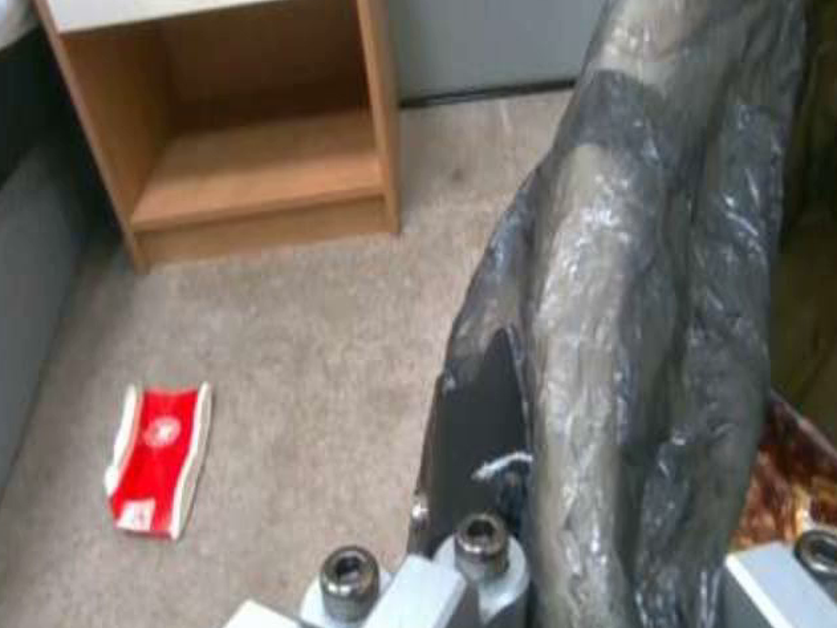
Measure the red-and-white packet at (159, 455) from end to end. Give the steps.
Physical span ≈ 10.6 cm
Endpoints: (114, 443), (201, 466)
Apparent span = √((201 − 114)² + (466 − 443)²) = 90 px
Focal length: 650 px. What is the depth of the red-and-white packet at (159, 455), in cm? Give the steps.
Distance = focal length × physical span / apparent span = 650 × 10.6 / 90 = 76.6 cm
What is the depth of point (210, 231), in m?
0.942
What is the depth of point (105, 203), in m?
1.039
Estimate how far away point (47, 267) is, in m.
0.858
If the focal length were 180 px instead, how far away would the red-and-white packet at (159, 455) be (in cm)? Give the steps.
Distance = focal length × physical span / apparent span = 180 × 10.6 / 90 = 21.2 cm
